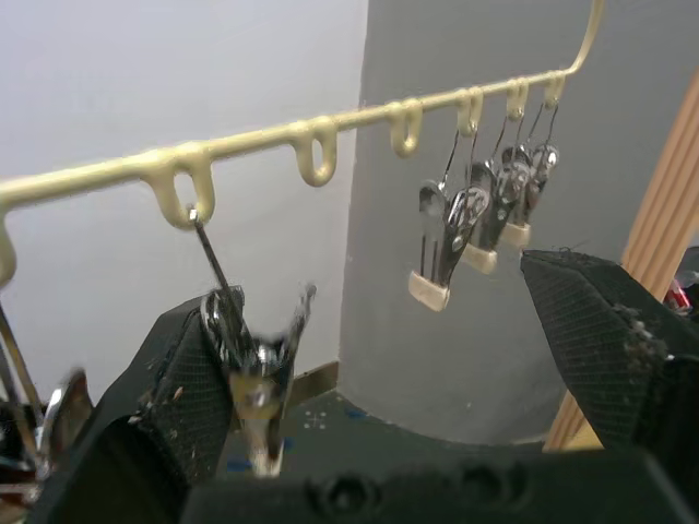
1. I need to know: is the clip near column 253, row 372 nearer the camera than the spot at pixel column 589, row 468 is? (yes/no)
no
2. What's the distance from my viewpoint to the spot at pixel column 603, row 370?
2.9 inches
3. From the camera's point of view, which is nearer: the spot at pixel column 123, row 407 or the spot at pixel column 216, row 328?
the spot at pixel column 123, row 407
4. The spot at pixel column 252, row 409: less than 1.6 inches from camera? (yes/no)
no
5. At what distance from the camera does the spot at pixel column 180, row 436 appear?
2.8 inches
6. Is the camera more than 2.1 inches away from the spot at pixel column 614, row 266? (yes/no)
yes
